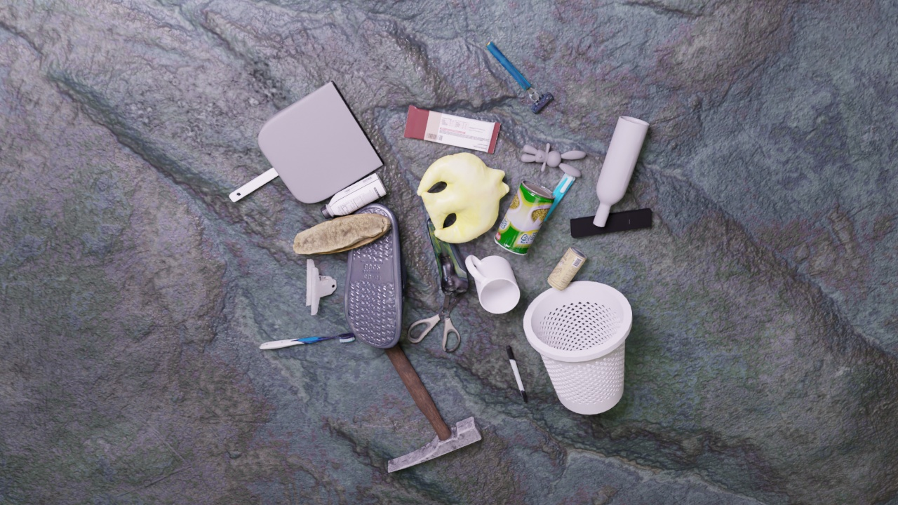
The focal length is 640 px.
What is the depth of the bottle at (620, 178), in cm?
113.2
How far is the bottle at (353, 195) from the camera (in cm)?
111.6
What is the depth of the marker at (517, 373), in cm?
133.8
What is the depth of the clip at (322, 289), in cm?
120.6
